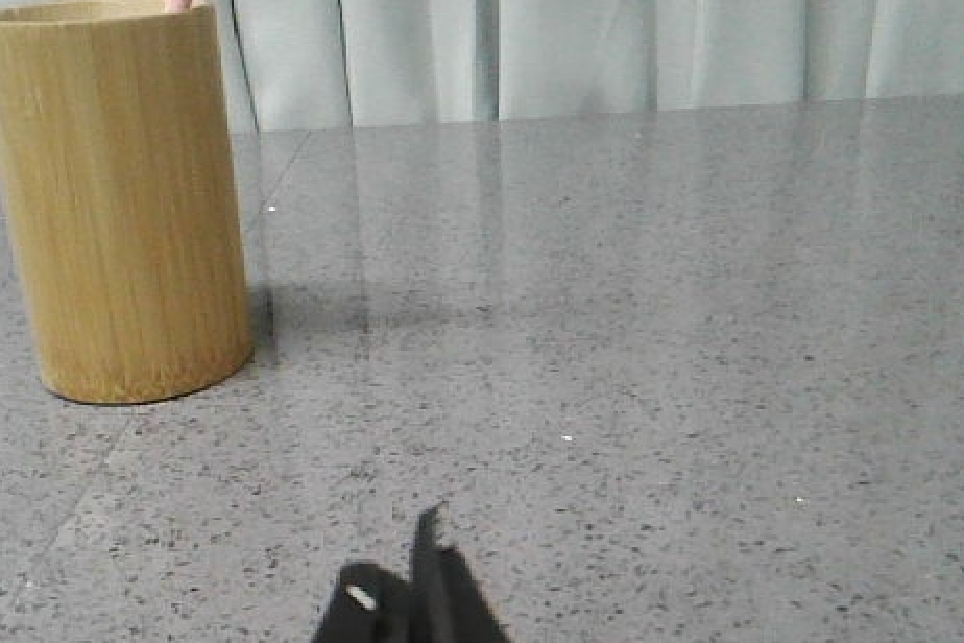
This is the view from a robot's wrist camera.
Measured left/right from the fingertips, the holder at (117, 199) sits 3.6 inches left.
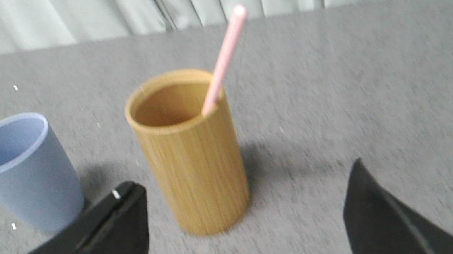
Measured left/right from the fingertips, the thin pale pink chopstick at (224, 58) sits 0.5 inches left.
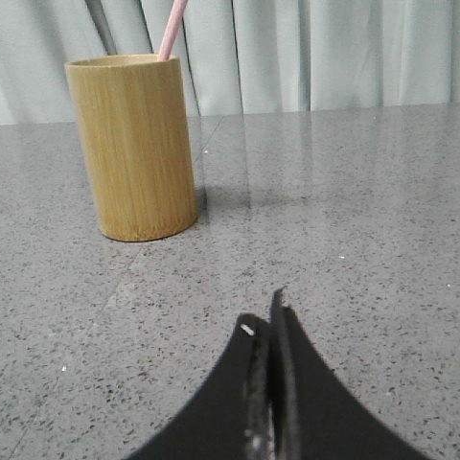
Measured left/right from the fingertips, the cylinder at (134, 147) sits 3.6 inches left.
